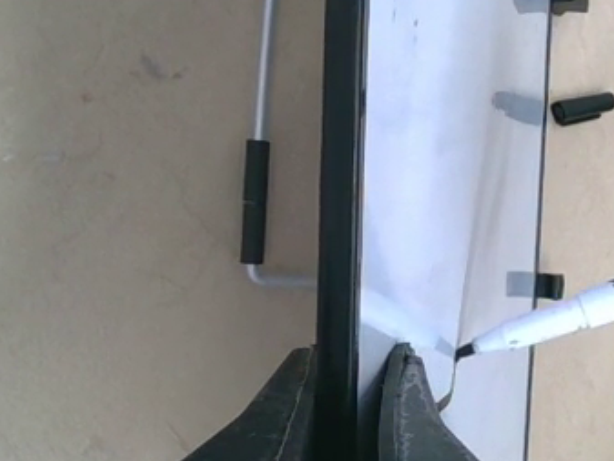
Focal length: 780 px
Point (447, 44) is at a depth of 16.3 centimetres.
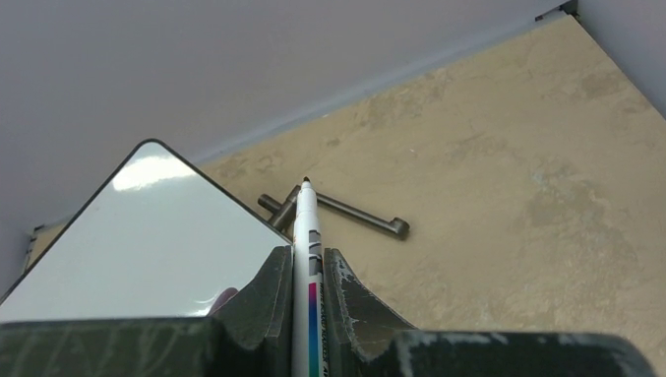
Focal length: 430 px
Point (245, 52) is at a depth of 66.5 centimetres.
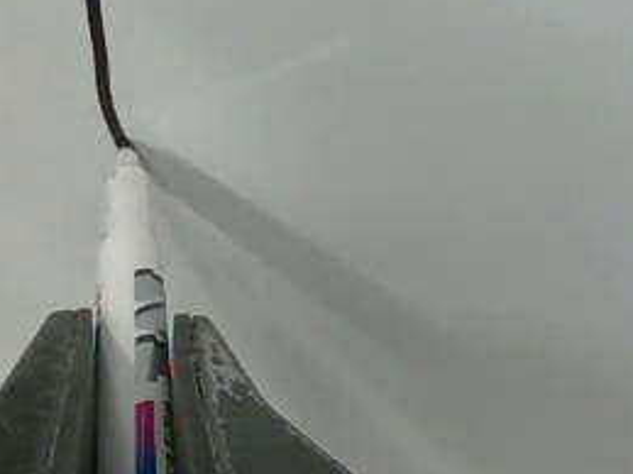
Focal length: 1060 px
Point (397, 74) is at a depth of 16.3 centimetres.
